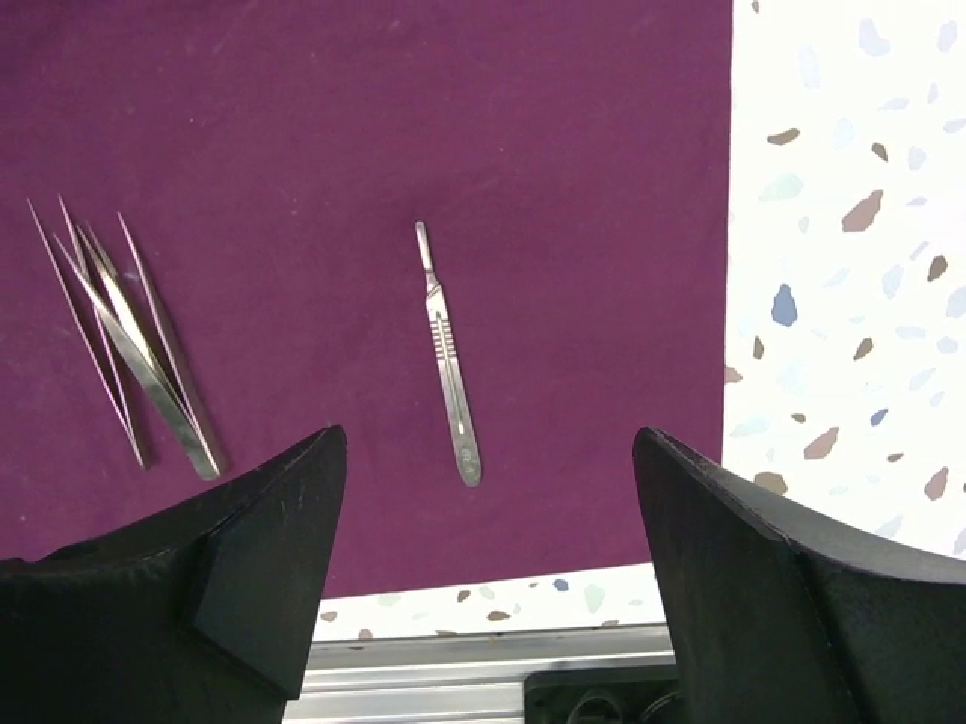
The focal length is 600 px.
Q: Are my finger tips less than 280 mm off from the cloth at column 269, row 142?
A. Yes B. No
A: A.
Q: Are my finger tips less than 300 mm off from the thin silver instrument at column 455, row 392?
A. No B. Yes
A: B.
